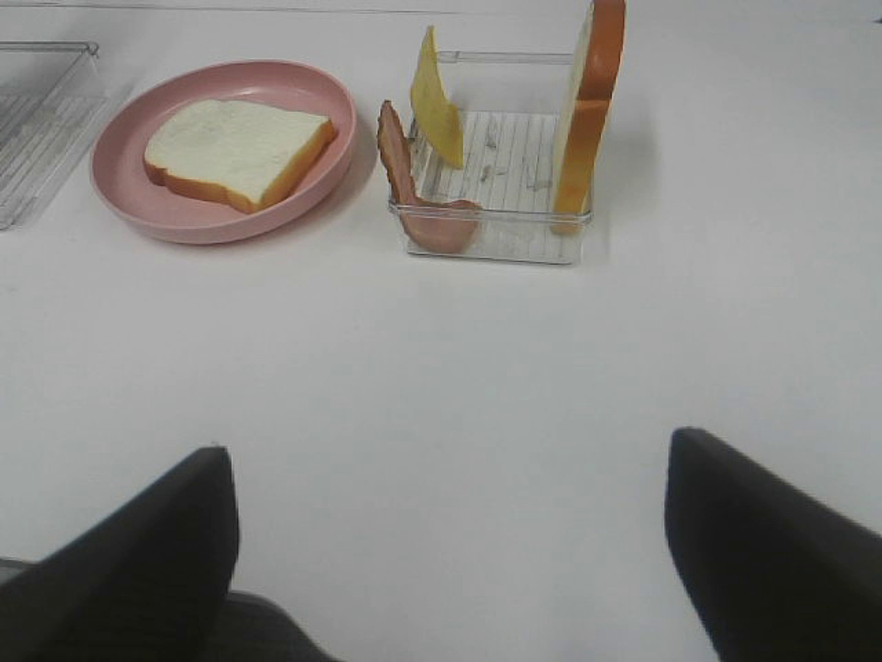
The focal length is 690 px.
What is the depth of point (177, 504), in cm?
9.6
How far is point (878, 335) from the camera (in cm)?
42.1
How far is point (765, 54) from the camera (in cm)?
61.5
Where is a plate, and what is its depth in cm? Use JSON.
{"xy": [163, 214], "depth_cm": 51.8}
